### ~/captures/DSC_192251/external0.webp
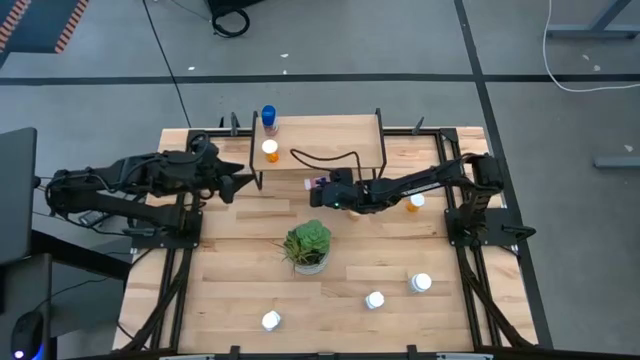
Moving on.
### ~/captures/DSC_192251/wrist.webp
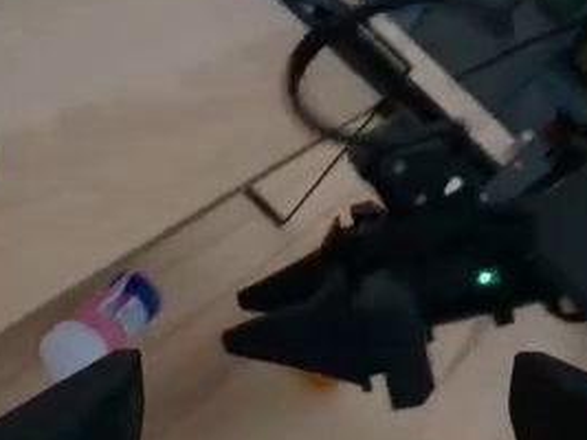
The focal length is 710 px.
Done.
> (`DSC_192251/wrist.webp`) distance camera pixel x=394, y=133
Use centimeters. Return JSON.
{"value_cm": 36.2}
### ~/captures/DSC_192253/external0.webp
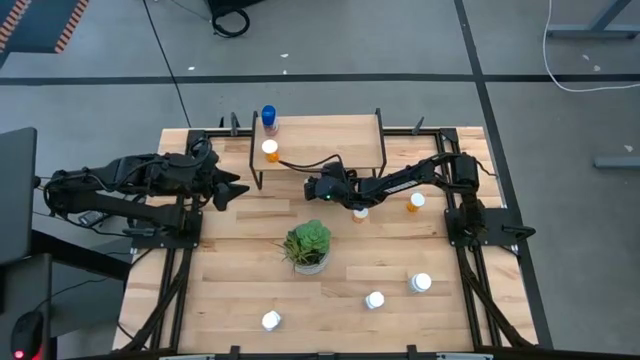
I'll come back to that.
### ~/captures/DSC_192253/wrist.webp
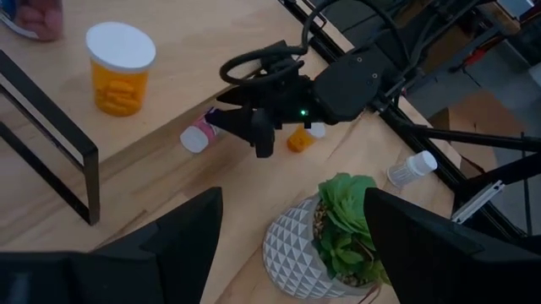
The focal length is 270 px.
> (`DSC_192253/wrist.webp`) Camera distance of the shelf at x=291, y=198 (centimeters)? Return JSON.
{"value_cm": 47.7}
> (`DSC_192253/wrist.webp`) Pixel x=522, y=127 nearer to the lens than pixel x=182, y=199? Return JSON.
{"value": false}
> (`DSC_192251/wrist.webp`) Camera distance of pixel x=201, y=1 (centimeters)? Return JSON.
{"value_cm": 47.9}
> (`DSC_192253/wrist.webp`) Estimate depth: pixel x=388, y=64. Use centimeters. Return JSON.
{"value_cm": 35.2}
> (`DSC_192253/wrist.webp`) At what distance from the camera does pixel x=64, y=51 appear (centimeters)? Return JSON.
{"value_cm": 24.8}
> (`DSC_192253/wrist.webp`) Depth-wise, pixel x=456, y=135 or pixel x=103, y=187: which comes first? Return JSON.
{"value": "pixel x=103, y=187"}
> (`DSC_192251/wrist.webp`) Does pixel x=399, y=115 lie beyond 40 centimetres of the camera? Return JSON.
{"value": true}
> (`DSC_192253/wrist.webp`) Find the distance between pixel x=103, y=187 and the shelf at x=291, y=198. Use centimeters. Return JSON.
{"value_cm": 28.3}
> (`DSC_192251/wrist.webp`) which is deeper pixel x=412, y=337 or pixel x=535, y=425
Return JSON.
{"value": "pixel x=412, y=337"}
